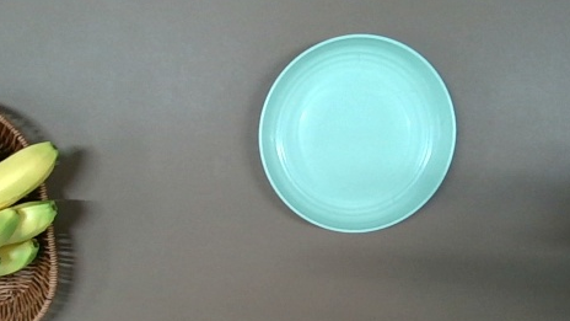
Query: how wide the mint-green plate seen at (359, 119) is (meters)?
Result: 0.198 m
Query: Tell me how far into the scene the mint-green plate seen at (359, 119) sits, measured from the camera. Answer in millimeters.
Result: 500 mm
